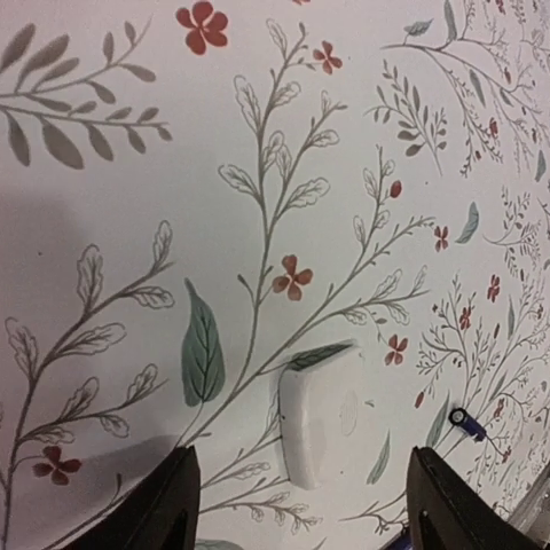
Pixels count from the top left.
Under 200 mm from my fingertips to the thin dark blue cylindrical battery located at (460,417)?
yes
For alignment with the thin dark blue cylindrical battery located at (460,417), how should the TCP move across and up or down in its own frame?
86 mm right, 69 mm down
